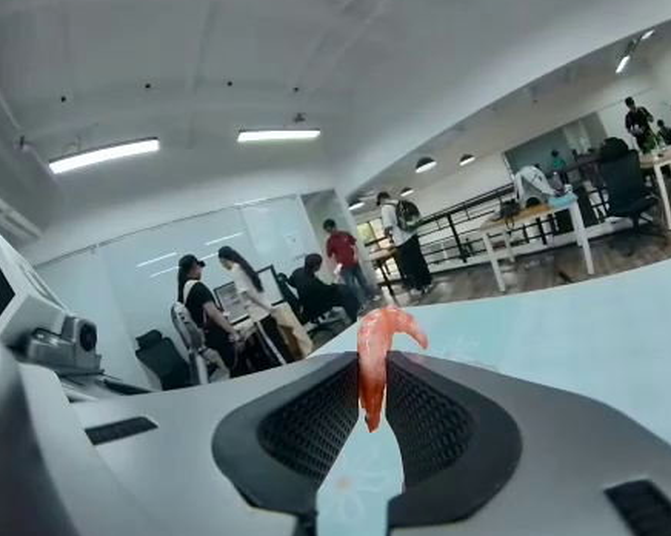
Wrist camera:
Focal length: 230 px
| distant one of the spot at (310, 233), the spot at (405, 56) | the spot at (310, 233) |
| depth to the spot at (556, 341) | 0.3 metres |
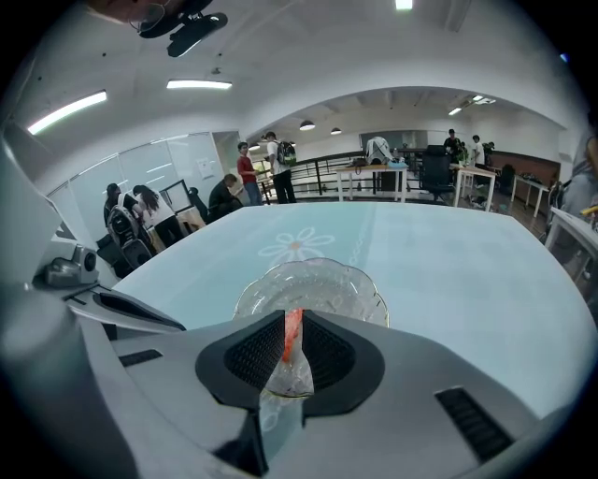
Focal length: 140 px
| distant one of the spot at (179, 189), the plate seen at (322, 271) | the spot at (179, 189) |
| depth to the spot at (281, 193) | 2.6 metres |
